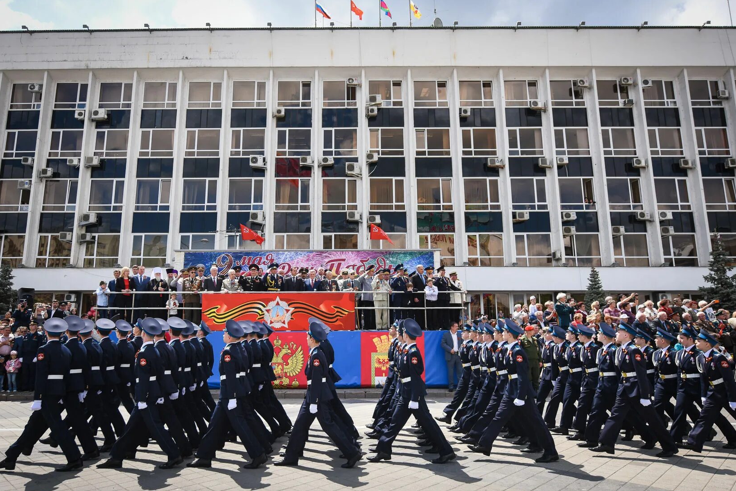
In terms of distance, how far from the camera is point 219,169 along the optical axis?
32344mm

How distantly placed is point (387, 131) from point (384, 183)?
360cm

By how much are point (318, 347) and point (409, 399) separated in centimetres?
163

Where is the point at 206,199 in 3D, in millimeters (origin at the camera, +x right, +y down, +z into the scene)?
(-9926, -2821, 31955)

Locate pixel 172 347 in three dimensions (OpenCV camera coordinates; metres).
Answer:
(-3.14, 1.64, 8.31)

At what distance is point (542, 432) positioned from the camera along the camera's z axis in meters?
8.00

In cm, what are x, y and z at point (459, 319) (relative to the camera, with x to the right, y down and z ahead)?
(291, 233, 1629)

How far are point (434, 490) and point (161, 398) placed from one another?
4269 millimetres

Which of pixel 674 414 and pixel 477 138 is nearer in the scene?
pixel 674 414

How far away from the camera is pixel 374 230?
2594 cm

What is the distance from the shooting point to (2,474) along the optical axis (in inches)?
287

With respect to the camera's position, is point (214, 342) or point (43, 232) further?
point (43, 232)

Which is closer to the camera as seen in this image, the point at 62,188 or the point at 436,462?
the point at 436,462

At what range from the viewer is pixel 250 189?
3210cm

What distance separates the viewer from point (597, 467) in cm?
756

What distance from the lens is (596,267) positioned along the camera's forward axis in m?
30.7

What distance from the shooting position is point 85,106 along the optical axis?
109 ft

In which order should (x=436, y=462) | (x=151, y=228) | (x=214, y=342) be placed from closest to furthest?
(x=436, y=462), (x=214, y=342), (x=151, y=228)

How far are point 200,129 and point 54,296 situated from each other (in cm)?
1316

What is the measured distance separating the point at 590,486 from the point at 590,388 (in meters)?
2.76

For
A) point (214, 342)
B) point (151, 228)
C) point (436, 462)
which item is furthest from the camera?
point (151, 228)

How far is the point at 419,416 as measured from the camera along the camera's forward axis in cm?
779

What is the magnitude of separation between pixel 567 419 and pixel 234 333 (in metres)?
6.53
